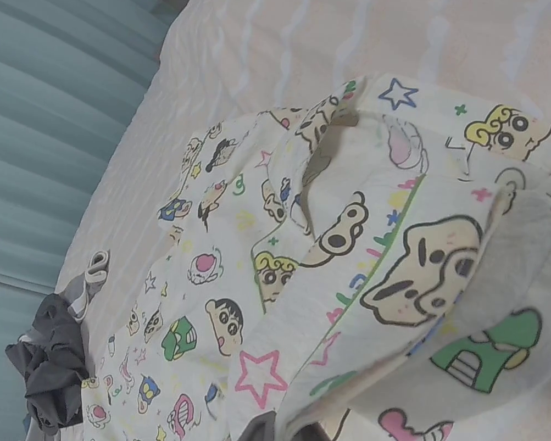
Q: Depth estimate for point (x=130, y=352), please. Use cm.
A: roughly 33.3 centimeters
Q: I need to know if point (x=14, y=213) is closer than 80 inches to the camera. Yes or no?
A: yes
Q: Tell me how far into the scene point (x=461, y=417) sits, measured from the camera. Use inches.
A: roughly 3.6 inches
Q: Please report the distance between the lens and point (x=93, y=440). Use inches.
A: roughly 11.7 inches
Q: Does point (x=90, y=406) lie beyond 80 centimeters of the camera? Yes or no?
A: no
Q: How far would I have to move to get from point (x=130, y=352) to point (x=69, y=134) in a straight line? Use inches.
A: roughly 52.1 inches
